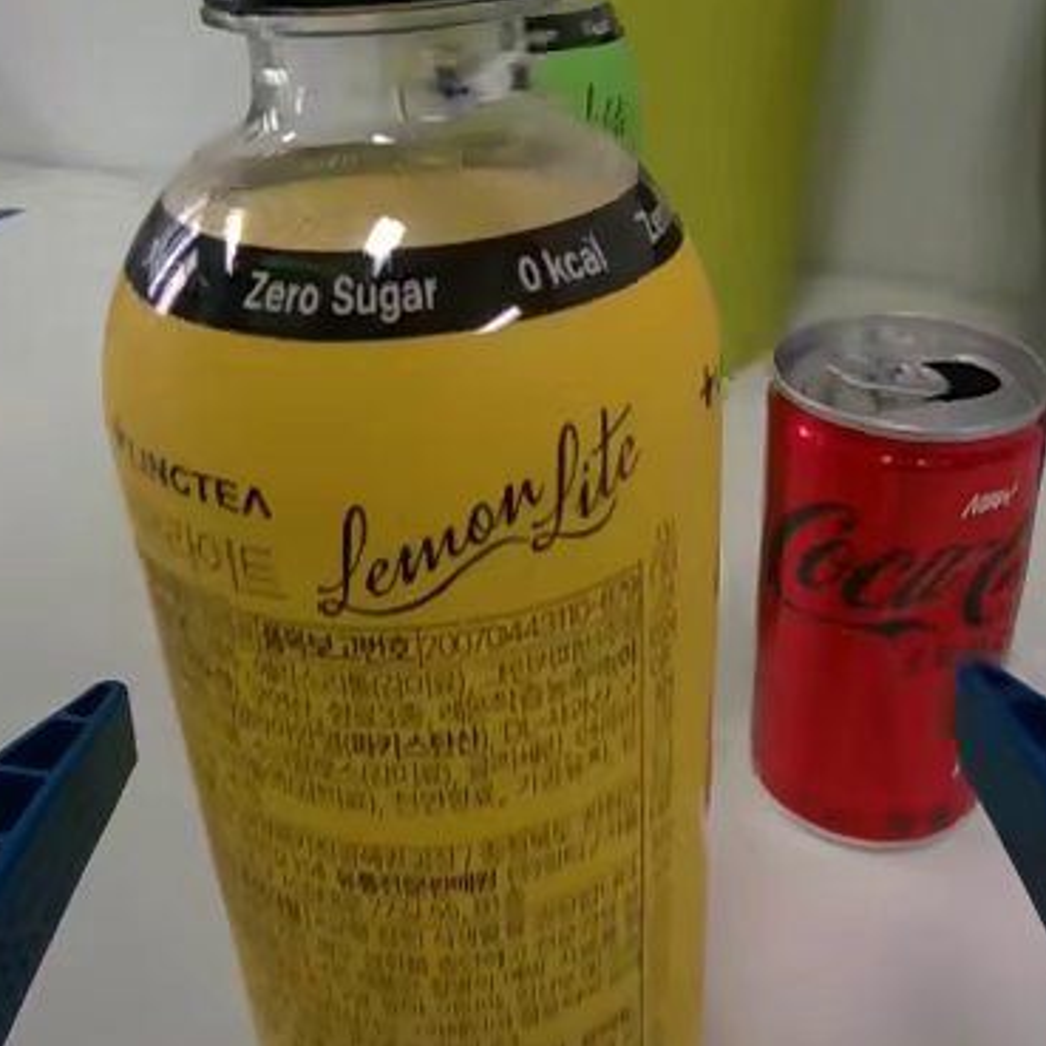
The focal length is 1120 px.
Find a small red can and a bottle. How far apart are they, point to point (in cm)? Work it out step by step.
Small red can: at (900, 494), depth: about 19.9 cm
Bottle: at (412, 437), depth: about 9.1 cm
Difference in the image plane: about 7.6 cm
Depth difference = 19.9 - 9.1 = 10.8 cm
Straight-line distance = sqrt(difference in the image plane^2 + depth difference^2) = sqrt(7.6^2 + 10.8^2) = 13.2 cm
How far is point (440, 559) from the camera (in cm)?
9.5
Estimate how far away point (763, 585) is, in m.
0.231
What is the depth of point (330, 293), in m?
0.091
